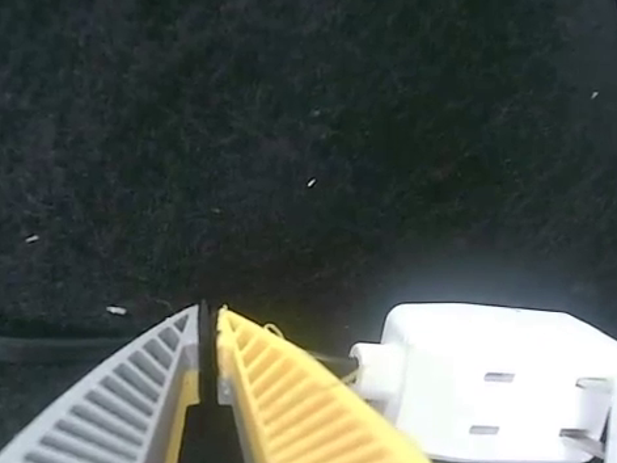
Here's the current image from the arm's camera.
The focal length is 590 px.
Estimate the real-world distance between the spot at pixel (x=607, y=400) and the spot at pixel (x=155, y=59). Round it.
11 cm
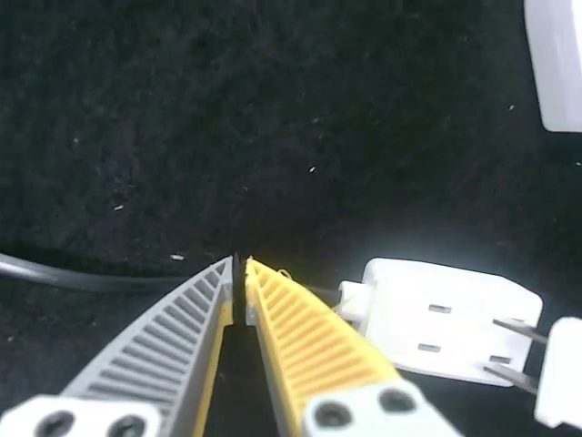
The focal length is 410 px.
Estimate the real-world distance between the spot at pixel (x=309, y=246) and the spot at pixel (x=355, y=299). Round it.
2 cm
